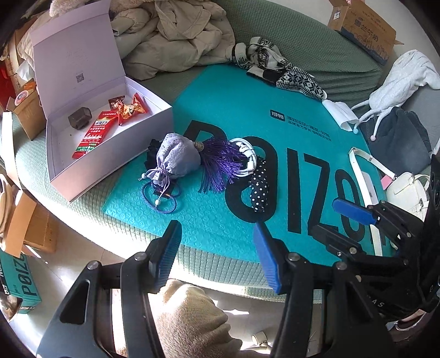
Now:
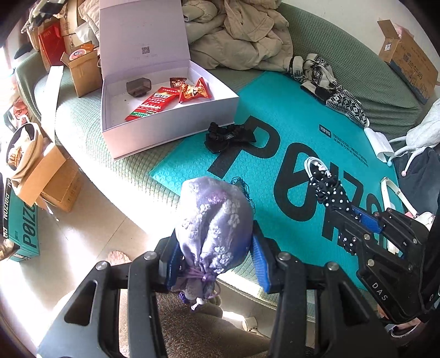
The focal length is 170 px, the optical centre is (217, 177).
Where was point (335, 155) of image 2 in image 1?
[291, 139]
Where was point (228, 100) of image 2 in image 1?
[163, 113]
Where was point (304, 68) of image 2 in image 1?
[248, 54]
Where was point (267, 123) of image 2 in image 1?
[210, 124]
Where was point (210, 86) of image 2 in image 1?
[146, 99]
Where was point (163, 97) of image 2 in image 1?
[103, 124]
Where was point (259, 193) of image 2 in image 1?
[210, 204]
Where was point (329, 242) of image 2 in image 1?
[298, 236]
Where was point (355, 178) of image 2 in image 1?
[318, 158]
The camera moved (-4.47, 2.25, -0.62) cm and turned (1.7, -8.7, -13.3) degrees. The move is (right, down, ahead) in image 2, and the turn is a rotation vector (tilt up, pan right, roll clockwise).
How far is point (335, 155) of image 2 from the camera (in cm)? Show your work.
In image 1: (291, 139)
Lens distortion: too large to triangulate
Estimated depth ≈ 32.3 cm
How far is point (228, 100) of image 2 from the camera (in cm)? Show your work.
In image 1: (163, 113)
Lens distortion: too large to triangulate
Estimated depth ≈ 26.2 cm
